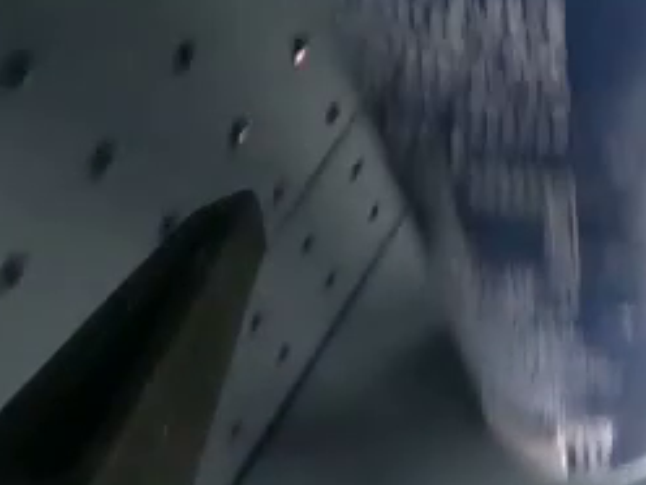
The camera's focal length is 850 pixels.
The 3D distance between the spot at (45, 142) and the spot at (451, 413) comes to 0.138m.
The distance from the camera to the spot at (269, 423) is 0.250m.
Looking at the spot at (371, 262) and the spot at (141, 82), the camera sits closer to the spot at (141, 82).
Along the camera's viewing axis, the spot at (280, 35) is 0.188m out.
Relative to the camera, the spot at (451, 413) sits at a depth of 0.242m.
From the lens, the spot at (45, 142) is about 0.150m away.
